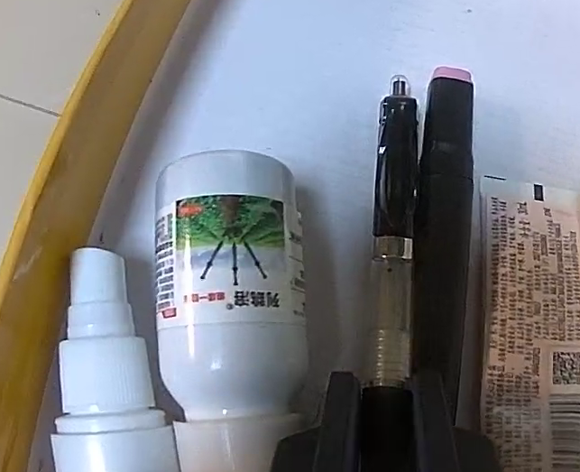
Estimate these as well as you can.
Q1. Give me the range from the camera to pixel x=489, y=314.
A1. 14 cm

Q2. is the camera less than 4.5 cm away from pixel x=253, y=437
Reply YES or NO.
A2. NO

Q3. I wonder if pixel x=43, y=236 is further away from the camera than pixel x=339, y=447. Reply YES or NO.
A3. YES

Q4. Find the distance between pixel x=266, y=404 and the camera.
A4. 11 cm

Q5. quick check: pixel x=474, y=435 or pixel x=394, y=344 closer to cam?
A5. Pixel x=474, y=435

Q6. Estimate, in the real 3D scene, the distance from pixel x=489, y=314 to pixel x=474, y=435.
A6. 5 cm

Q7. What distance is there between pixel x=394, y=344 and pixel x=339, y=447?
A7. 4 cm

